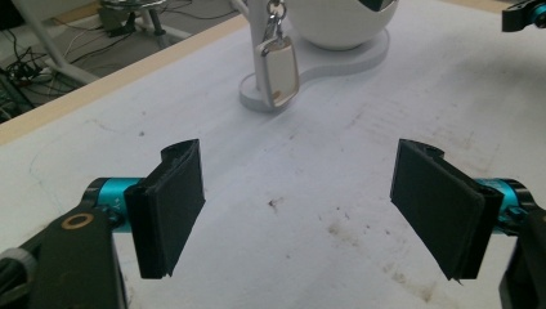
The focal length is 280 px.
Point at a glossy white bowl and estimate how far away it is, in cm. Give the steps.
Location: (336, 23)
Endpoints: (292, 25), (385, 25)
Size in pixels = 385 − 292 = 93 px
True size ≈ 10.4 cm
Depth = focal length × true size / size in pixels = 280 × 10.4 / 93 = 31.3 cm
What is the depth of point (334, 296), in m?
0.176
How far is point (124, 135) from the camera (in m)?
0.280
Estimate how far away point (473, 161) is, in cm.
24.4
